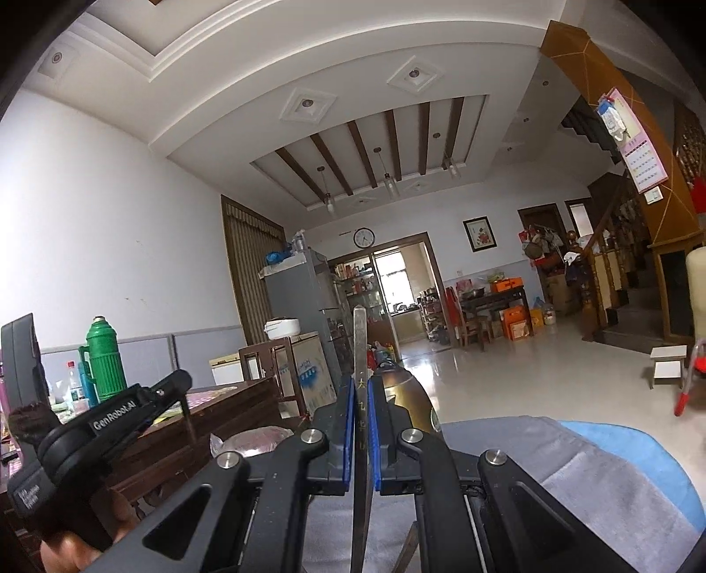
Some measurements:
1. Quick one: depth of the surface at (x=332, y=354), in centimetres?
285.6cm
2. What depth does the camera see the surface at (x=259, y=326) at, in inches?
107.2in
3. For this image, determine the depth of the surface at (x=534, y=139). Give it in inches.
119.3in
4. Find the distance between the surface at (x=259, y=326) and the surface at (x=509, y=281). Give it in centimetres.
335.0cm
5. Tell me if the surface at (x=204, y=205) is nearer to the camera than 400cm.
yep
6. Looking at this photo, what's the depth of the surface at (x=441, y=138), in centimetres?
283.6cm
